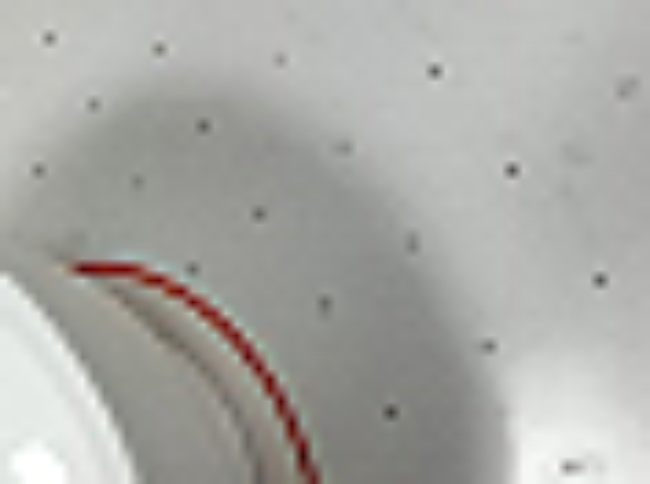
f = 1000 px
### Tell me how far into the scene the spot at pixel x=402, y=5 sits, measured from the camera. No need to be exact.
20 cm

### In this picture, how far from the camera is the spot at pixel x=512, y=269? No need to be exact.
20 cm

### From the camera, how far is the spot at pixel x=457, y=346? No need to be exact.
20 cm

